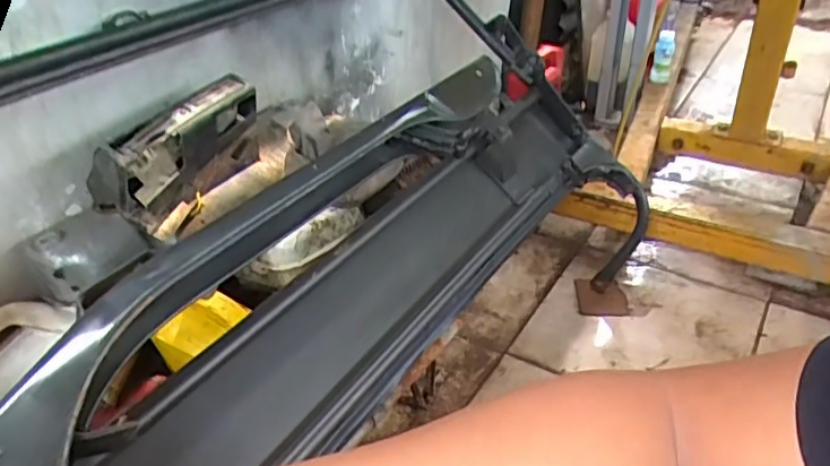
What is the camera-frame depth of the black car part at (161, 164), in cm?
82.0
